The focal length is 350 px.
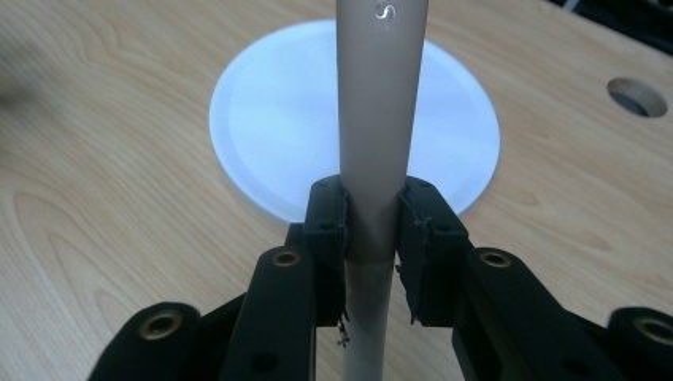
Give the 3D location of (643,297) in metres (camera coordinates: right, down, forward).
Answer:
(0.185, 0.065, 0.206)

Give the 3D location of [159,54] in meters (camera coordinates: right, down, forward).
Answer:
(-0.147, -0.113, 0.287)

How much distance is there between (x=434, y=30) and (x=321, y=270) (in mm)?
320

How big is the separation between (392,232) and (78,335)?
177 mm

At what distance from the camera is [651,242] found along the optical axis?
22.6 cm

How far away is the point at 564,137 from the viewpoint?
26.8cm

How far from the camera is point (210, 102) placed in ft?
0.863

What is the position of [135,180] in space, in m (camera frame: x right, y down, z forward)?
(-0.130, -0.006, 0.223)

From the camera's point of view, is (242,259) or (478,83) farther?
(478,83)

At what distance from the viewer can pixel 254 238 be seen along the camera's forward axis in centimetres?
20.8

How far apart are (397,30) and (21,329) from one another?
0.738ft

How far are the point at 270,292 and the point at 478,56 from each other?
0.321m

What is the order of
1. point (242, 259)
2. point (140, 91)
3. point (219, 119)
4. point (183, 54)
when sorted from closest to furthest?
point (242, 259)
point (219, 119)
point (140, 91)
point (183, 54)

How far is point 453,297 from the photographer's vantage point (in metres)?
0.078

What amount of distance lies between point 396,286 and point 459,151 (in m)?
0.105

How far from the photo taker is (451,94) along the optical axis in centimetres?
26.8

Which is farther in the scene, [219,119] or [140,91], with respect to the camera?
[140,91]

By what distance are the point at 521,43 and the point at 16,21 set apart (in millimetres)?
451

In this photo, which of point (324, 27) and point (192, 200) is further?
point (324, 27)

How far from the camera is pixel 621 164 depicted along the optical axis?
25.8 cm

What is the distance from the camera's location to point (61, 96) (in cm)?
25.5

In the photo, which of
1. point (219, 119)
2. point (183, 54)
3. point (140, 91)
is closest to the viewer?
point (219, 119)

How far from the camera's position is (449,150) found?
24.0 cm
